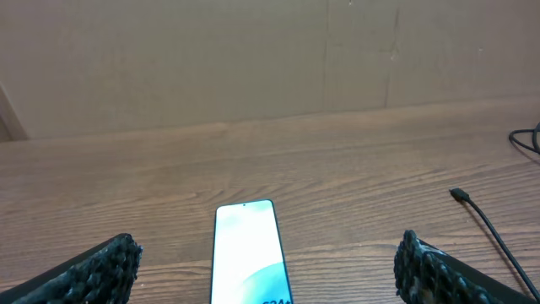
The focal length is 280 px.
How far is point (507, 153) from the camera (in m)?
0.439
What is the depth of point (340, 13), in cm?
53.9
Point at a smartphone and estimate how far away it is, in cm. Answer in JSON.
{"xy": [250, 279], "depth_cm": 26.6}
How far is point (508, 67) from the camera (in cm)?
61.3
